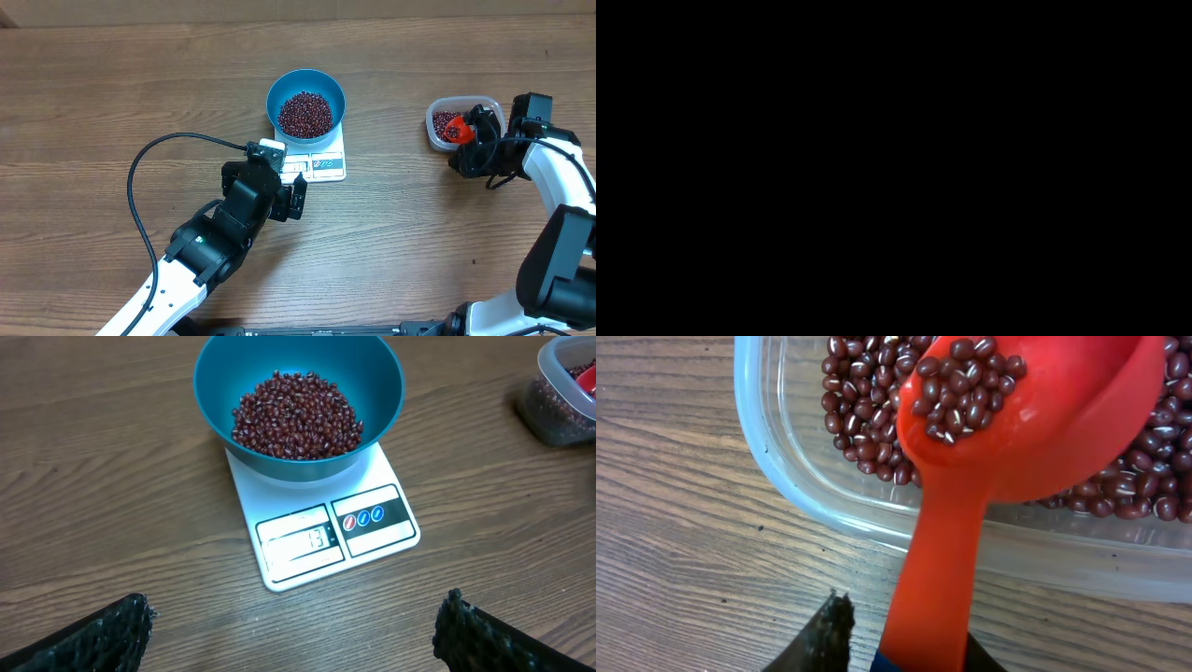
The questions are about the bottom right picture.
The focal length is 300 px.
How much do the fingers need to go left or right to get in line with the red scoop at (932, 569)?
0.4 in right
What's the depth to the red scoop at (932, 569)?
2.5 in
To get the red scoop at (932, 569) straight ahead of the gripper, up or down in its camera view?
Up
